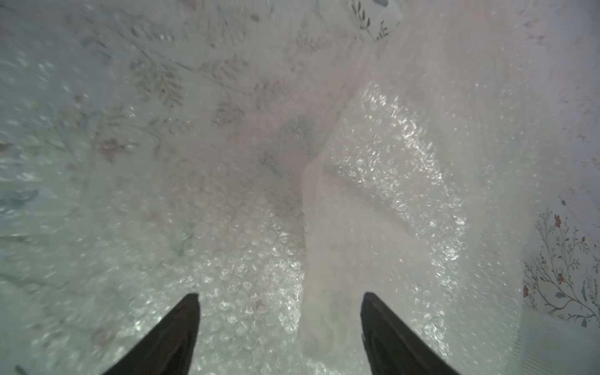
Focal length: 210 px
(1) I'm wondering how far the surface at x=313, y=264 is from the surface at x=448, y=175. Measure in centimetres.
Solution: 16.7 cm
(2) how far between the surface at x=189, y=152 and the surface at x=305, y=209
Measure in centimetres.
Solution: 9.4 cm
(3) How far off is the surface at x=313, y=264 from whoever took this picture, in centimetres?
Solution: 16.5 cm
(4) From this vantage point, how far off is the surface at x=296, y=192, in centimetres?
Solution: 16.7 cm
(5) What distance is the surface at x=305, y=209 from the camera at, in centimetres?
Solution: 16.8 cm
